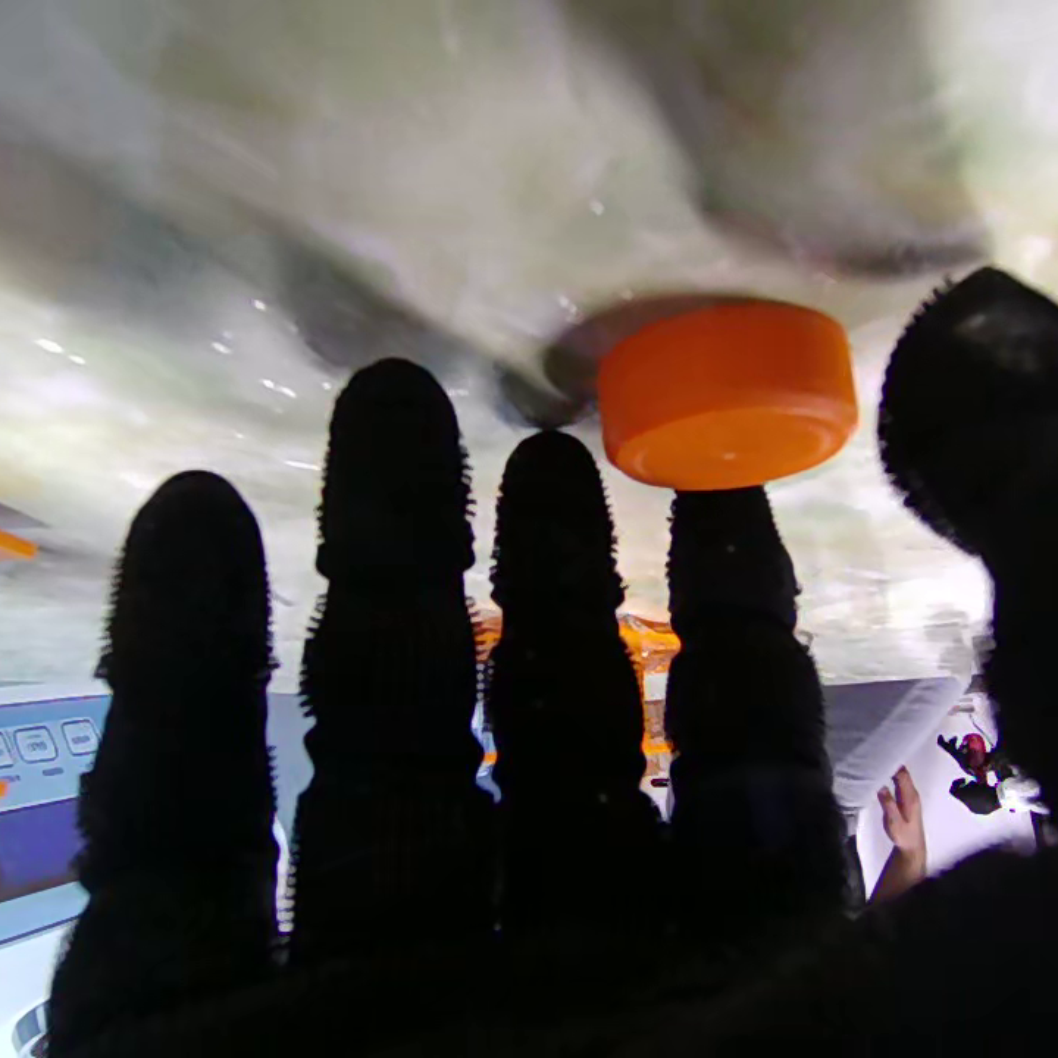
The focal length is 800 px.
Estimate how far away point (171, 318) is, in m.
0.094
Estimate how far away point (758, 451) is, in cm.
10.4
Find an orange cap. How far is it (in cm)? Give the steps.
Pixel: (728, 391)
Opposite edges: (599, 415), (852, 378)
Span in pixels = sqrt((852 - 599)^2 + (415 - 378)^2) = 256 px
Actual span ≈ 3.1 cm
Distance from the camera = focal length * actual span / span in pixels = 800 * 3.1 / 256 = 9.7 cm
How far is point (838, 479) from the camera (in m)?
0.167
